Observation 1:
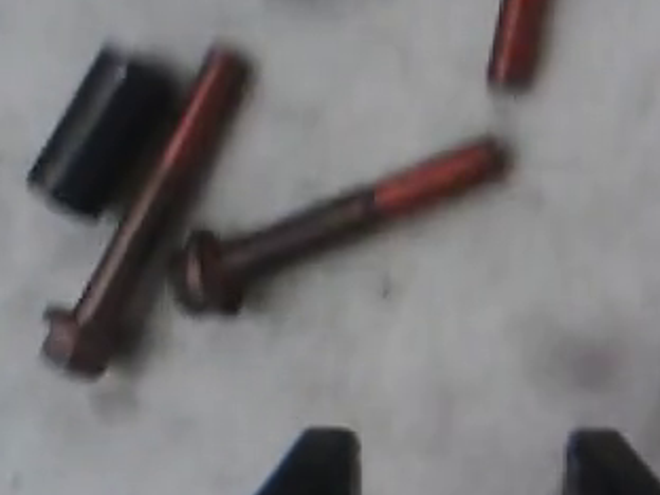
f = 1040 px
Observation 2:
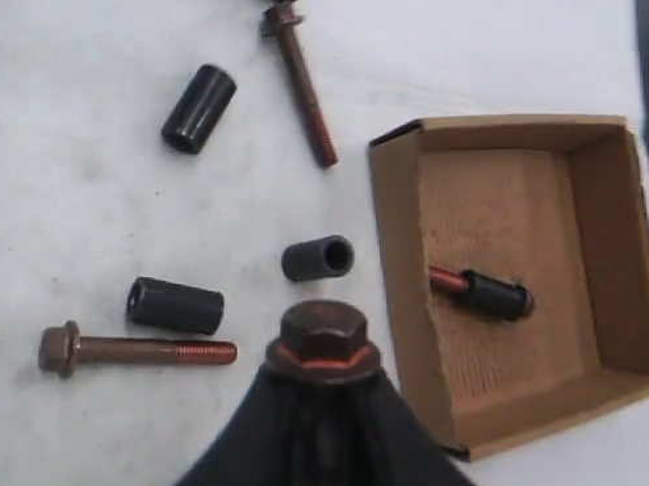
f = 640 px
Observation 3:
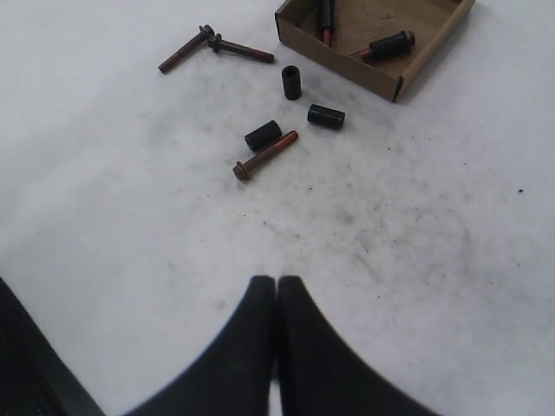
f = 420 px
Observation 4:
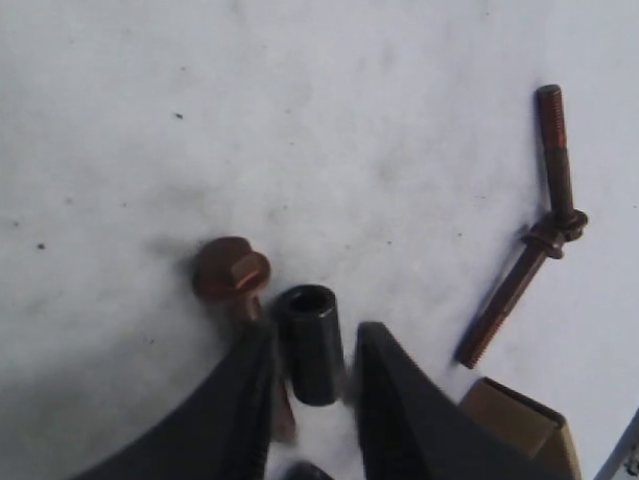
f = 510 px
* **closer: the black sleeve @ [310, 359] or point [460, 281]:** the black sleeve @ [310, 359]
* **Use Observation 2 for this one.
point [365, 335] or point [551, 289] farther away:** point [551, 289]
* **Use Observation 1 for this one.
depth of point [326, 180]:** 222 mm
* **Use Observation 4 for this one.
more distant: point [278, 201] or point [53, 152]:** point [278, 201]
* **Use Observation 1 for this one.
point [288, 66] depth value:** 226 mm
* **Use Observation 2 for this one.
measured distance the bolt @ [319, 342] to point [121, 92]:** 185 mm
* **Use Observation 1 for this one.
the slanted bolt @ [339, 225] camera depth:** 213 mm
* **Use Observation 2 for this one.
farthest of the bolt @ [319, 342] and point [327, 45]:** point [327, 45]
